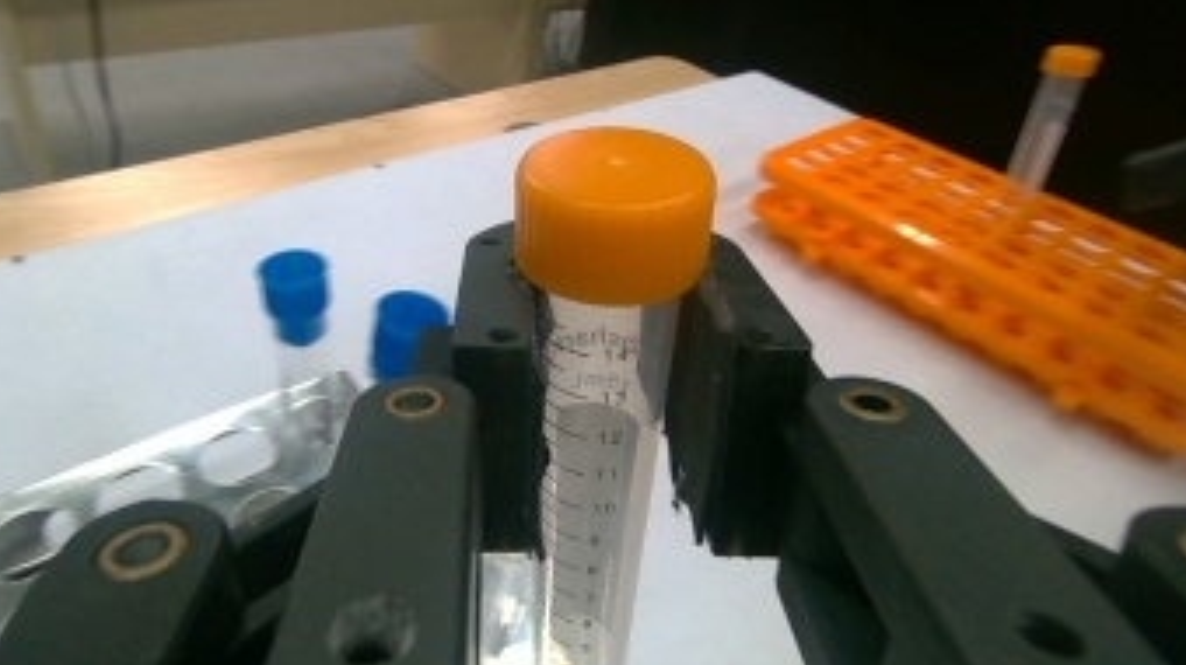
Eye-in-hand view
I'm wondering how far the orange rack at (1117, 320) is from the orange-capped tube at (645, 197).
a. 22cm
b. 36cm
Answer: b
Need the closer of the blue cap at (292, 271) and the orange cap at (586, 257) to the camera.
a. the orange cap
b. the blue cap
Answer: a
how long is the blue cap at (292, 271)
Answer: 2cm
